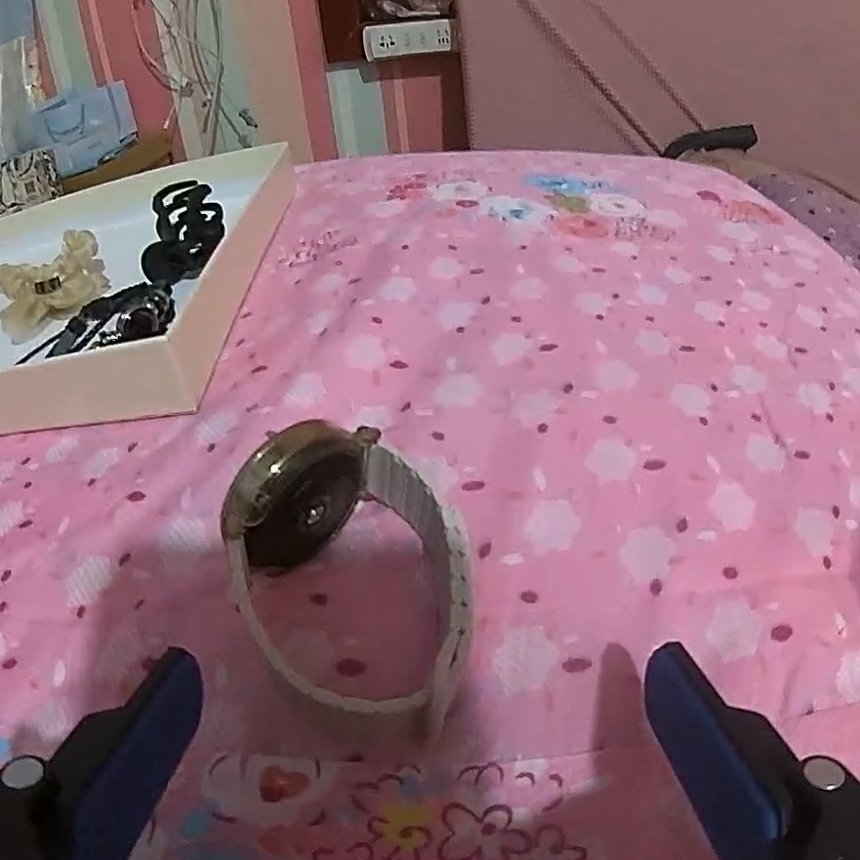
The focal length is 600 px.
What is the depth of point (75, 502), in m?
0.18
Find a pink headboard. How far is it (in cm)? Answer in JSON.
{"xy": [604, 34], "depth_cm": 69.1}
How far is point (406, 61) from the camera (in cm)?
83.4
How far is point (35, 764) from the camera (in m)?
0.07
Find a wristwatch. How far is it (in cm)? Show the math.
Position in the image: (296, 493)
Endpoints: (230, 584), (470, 576)
Span in the image = √((470 − 230)² + (584 − 576)²) = 240 px
Real span ≈ 5.2 cm
Distance = focal length × real span / span in the image = 600 × 5.2 / 240 = 13.0 cm
